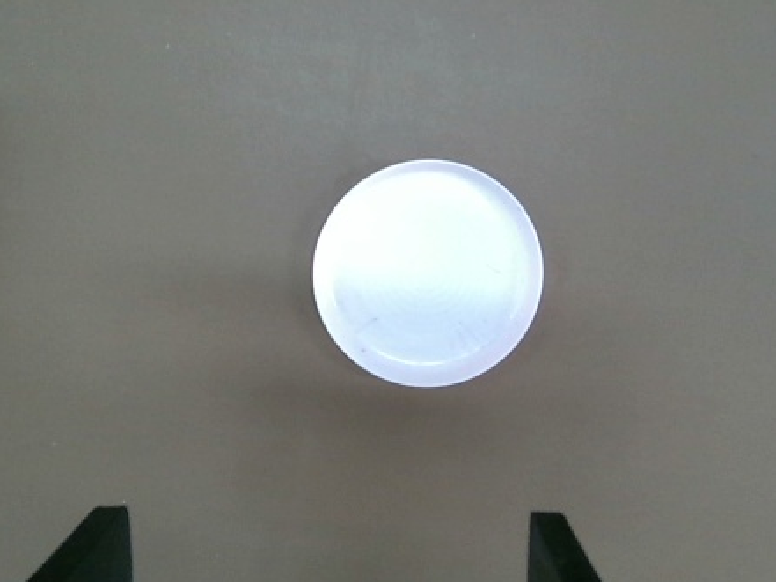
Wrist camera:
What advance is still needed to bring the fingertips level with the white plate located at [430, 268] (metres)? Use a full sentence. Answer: To be level with the white plate located at [430, 268], the gripper must still advance 0.394 m.
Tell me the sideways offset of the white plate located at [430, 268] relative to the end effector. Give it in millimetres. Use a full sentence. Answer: Measured sideways from the fingers, the position of the white plate located at [430, 268] is 54 mm right.
